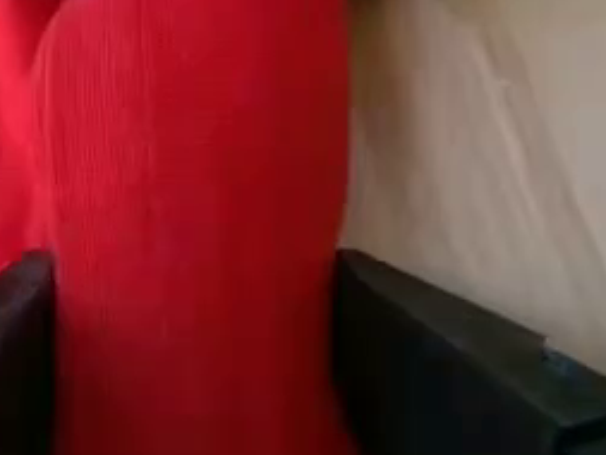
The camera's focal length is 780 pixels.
please estimate depth for pixel (166, 410)
Answer: 9.6 cm
How far into the scene is pixel (592, 310), counting from the camera?
Answer: 10.8 cm
How far are pixel (128, 245) and pixel (291, 267) from each other?
Answer: 2.1 cm
What's the camera depth reading for pixel (128, 245)?
Answer: 9.5 cm
